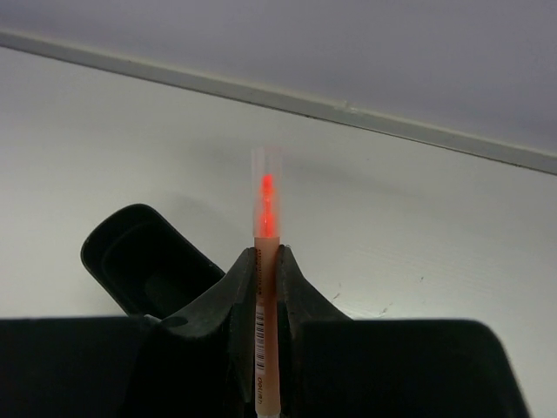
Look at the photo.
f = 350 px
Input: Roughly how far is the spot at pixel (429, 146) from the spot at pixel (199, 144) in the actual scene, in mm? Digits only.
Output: 238
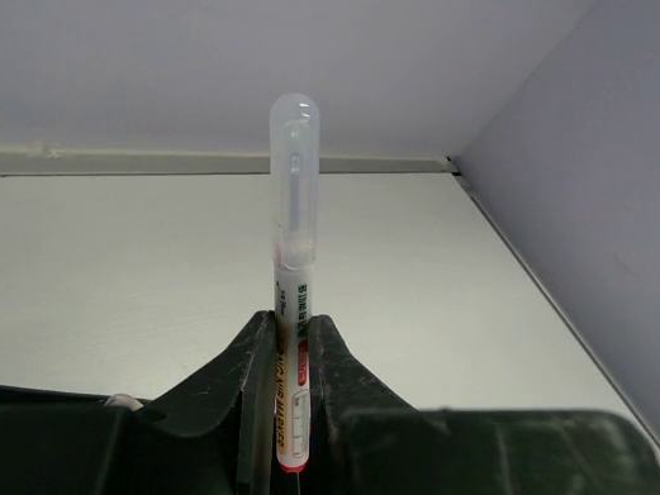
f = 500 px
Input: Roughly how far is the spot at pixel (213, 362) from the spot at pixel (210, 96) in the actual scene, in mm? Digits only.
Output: 379
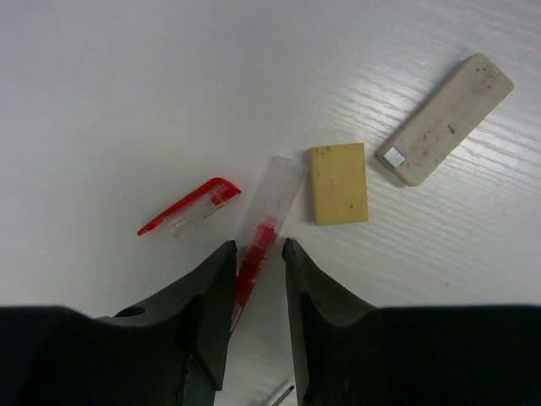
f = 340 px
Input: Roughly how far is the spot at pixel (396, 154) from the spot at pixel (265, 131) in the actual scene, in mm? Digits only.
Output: 54
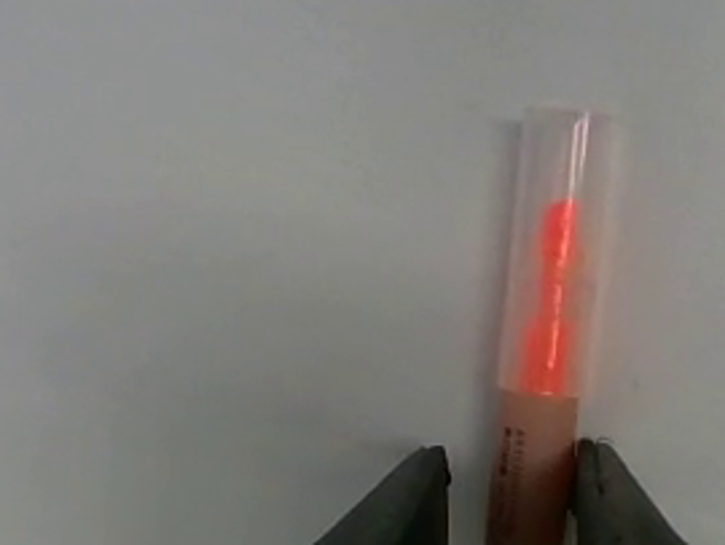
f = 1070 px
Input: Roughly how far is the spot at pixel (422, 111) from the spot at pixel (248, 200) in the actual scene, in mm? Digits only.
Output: 28
